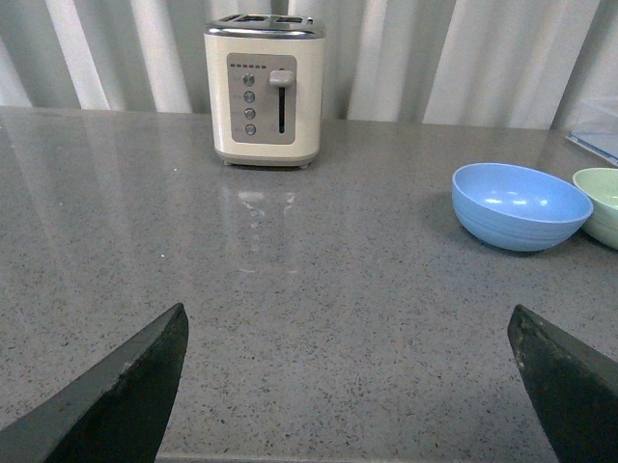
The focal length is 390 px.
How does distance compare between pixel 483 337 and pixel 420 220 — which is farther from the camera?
pixel 420 220

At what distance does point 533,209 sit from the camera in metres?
0.428

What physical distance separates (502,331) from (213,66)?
425 mm

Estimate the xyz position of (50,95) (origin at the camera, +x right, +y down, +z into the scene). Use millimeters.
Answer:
(-529, -292, 783)

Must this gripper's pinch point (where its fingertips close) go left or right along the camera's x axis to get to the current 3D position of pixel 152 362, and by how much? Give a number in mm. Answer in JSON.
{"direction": "left", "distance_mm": 41}

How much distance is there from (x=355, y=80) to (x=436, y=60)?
0.155 m

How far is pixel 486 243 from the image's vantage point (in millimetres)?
407

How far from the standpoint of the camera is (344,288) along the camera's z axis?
0.336m

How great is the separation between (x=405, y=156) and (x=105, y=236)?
0.451 metres

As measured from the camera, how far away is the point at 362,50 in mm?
704

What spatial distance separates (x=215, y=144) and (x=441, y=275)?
1.151ft

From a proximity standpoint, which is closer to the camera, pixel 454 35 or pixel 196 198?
pixel 196 198

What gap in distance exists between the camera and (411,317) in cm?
30.8

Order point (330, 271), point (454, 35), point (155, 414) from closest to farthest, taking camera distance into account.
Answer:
1. point (155, 414)
2. point (330, 271)
3. point (454, 35)

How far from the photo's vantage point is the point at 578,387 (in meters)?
0.077

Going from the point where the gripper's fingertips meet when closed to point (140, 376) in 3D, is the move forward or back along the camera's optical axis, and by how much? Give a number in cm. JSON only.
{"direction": "back", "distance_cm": 2.6}

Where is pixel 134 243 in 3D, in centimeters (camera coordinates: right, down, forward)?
(-17.5, 0.6, 38.6)

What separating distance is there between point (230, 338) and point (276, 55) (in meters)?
0.333

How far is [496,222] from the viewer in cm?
35.5

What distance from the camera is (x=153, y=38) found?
696 mm

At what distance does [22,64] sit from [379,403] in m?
0.897

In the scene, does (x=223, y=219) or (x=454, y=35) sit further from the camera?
(x=454, y=35)

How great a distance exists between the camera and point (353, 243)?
1.308 ft

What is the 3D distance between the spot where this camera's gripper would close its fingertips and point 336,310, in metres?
0.215

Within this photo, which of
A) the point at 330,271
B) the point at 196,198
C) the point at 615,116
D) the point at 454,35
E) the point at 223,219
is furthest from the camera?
the point at 454,35

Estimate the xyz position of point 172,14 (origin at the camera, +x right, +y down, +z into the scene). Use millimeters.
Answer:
(-245, -400, 686)

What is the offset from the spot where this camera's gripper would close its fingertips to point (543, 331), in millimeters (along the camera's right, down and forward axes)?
(45, 0, -14)
